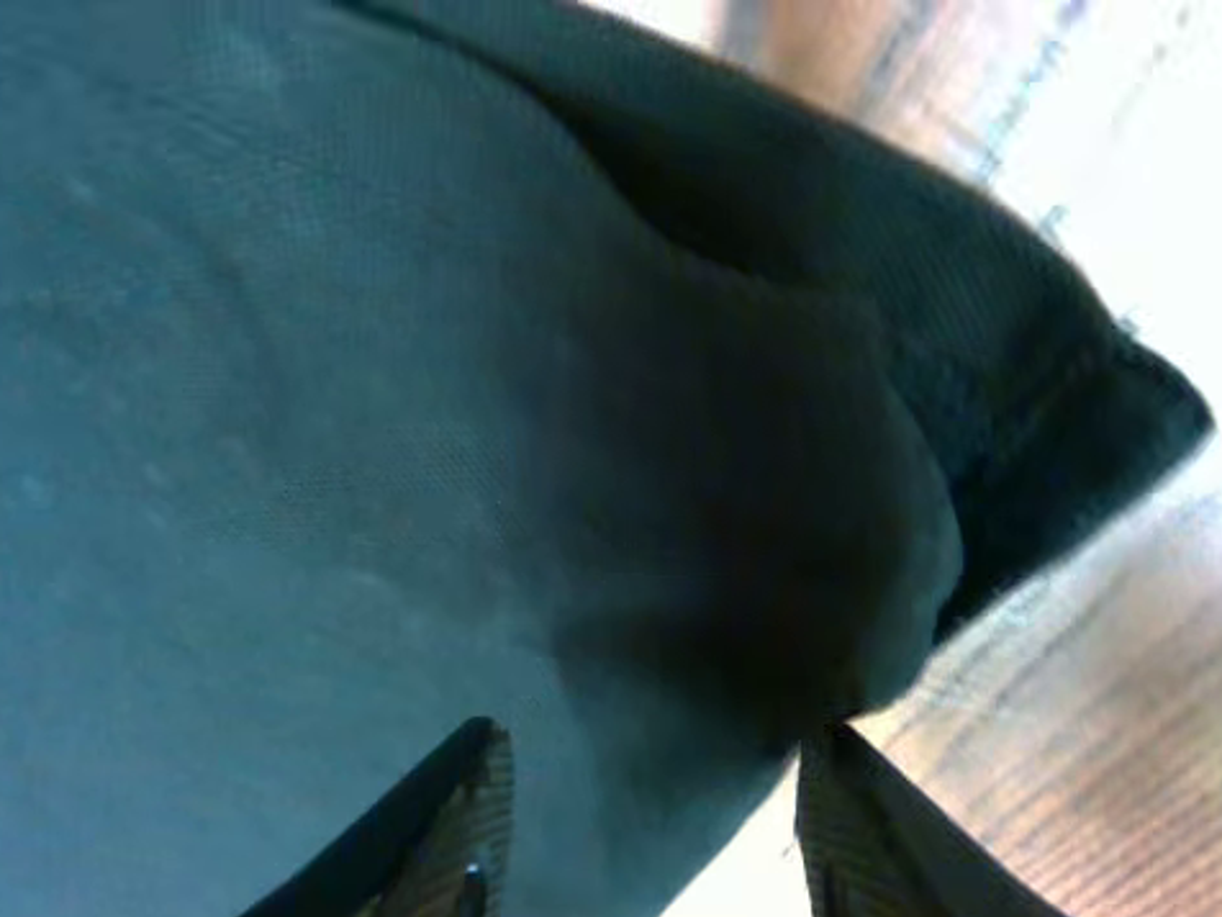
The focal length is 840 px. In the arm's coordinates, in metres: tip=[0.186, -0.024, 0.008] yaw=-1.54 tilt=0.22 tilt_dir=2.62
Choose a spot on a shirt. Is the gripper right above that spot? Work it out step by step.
Shirt: pixel (352, 386)
Going straight down, the gripper lands at: (667, 654)
Offset right in the image ≈ -0.037 m
Offset up in the image ≈ 0.036 m
Image right, in the arm's axes = (cos(yaw), sin(yaw)) = (cos(-1.54), sin(-1.54)) = (0.031, -1.000)
Image up, in the arm's axes = (-sin(yaw), cos(yaw)) = (1.000, 0.031)
Move = offset right · image right + offset up · image up = -0.037 · (0.031, -1.000) + 0.036 · (1.000, 0.031) = (0.035, 0.038) m
Target = tip + move = (0.186, -0.024) + (0.035, 0.038) = (0.221, 0.014) m
Distance to move = √(0.035² + 0.038²) = 0.052 m
Lined up (within 0.02 m)? 0.052 ≥ 0.02, so no
